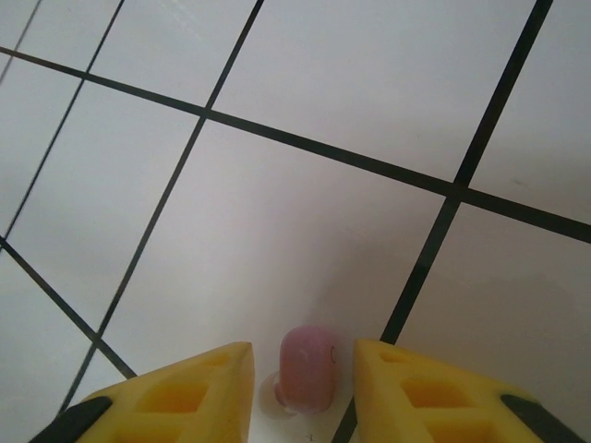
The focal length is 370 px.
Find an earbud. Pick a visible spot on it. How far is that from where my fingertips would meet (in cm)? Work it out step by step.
Where the fingertips would meet: at (303, 359), depth ≈ 9.3 cm
Earbud: at (305, 374), depth ≈ 8.8 cm
Forward = object depth - fingertip depth = 8.8 - 9.3 = -0.5 cm
Right of the fingertips ≈ 0.0 cm
Down from the fingertips ≈ 0.2 cm
Total distance = √(forward² + right² + down²) = √((-0.5)² + 0.0² + 0.2²) = 0.5 cm
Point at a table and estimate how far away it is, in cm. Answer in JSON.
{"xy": [323, 185], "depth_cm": 11.3}
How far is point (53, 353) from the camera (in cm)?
15.4
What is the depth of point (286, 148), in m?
0.123
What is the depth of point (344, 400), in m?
0.095
